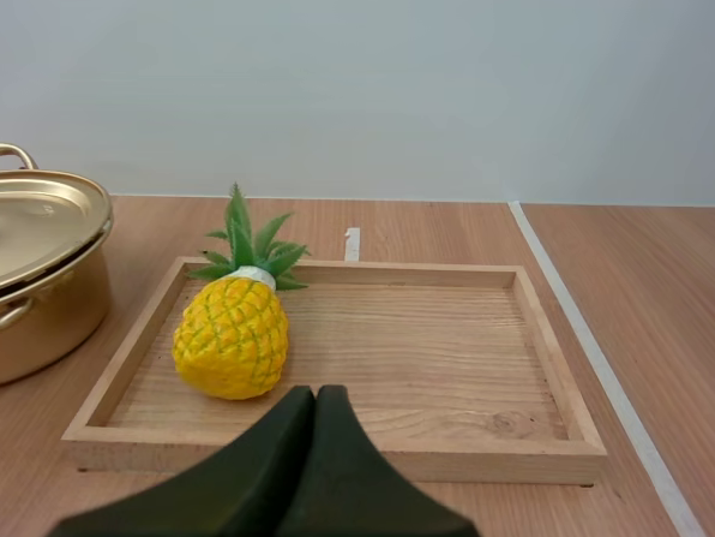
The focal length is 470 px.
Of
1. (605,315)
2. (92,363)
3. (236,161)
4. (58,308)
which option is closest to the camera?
(58,308)

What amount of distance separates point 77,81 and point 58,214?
18.6 cm

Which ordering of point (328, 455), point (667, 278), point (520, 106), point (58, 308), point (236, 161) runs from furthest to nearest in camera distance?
point (236, 161) > point (520, 106) > point (667, 278) > point (58, 308) > point (328, 455)

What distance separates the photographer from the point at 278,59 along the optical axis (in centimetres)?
40.9

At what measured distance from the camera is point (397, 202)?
478 millimetres

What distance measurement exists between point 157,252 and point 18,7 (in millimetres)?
227

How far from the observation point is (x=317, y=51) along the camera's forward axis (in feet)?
1.32

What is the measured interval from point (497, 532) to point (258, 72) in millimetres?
391

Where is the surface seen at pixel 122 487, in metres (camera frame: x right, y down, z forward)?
(-0.115, 0.108, 0.228)

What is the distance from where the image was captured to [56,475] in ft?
0.77

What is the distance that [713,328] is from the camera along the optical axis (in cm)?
32.0

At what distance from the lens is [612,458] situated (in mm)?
238

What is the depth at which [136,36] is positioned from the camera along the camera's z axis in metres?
0.40

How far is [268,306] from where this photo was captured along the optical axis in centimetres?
25.1

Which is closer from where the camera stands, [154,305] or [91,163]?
[154,305]

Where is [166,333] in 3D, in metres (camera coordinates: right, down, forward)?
(-0.125, 0.042, 0.306)

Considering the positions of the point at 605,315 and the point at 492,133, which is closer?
the point at 605,315

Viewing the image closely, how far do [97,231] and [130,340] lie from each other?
0.07 m

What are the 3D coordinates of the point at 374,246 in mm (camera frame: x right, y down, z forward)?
(15, -19, 410)

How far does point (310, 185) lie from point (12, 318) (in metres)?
0.29

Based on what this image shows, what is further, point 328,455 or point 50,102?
point 50,102

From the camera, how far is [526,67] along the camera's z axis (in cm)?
40.5

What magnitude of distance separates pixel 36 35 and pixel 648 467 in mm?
547
